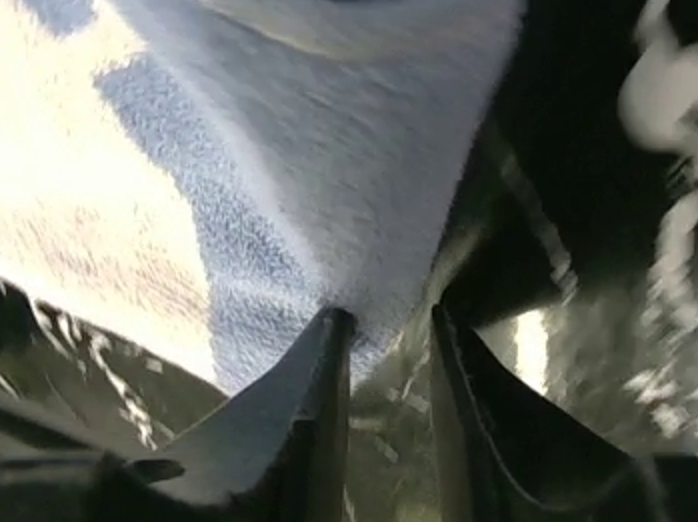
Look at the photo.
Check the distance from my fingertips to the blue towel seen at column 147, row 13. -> ~74 millimetres
